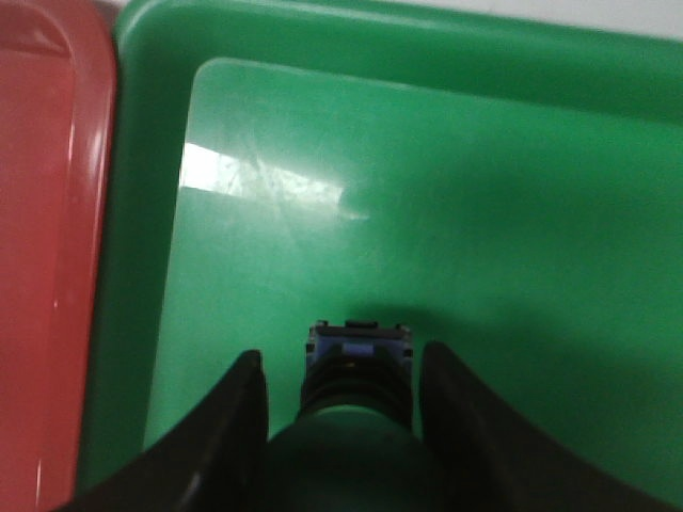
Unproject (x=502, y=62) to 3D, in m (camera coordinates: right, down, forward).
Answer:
(0.052, -0.057, 0.167)

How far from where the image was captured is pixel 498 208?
19.1cm

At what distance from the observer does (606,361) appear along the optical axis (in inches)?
7.48

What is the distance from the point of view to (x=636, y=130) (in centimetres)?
18.5

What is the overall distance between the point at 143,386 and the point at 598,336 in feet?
0.551

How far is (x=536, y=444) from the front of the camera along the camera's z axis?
0.075 m

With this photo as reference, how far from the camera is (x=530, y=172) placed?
0.189 metres

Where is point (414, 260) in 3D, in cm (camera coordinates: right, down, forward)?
(2.8, 0.6, 19.5)

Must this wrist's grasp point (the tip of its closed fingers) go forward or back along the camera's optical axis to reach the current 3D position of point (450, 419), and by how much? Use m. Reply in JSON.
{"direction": "back", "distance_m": 0.027}

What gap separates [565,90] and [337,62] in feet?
0.252

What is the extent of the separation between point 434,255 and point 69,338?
12.8 cm

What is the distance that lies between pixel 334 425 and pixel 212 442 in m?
0.023

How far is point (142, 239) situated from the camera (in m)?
0.188

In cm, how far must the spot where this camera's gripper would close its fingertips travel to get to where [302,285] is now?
8.6

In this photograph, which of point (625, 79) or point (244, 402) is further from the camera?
point (625, 79)

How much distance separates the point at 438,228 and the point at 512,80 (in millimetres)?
56

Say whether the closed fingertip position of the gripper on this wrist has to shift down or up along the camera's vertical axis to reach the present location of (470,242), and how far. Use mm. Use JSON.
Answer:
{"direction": "up", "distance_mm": 32}

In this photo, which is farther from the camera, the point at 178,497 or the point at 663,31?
the point at 663,31

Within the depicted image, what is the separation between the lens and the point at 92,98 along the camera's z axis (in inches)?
6.57

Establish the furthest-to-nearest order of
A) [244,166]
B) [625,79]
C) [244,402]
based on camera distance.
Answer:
[244,166] > [625,79] > [244,402]

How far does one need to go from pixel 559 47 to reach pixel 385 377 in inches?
4.49

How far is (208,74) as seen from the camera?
0.196 meters

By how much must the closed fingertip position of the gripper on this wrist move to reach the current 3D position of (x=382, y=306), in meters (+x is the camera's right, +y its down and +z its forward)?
(0.014, -0.008, 0.080)

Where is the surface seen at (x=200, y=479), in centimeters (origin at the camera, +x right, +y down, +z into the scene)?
(-1.8, 3.0, 6.8)

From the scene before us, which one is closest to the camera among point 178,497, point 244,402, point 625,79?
point 178,497

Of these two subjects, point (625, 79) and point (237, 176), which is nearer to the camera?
point (625, 79)

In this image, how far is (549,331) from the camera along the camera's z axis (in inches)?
7.54
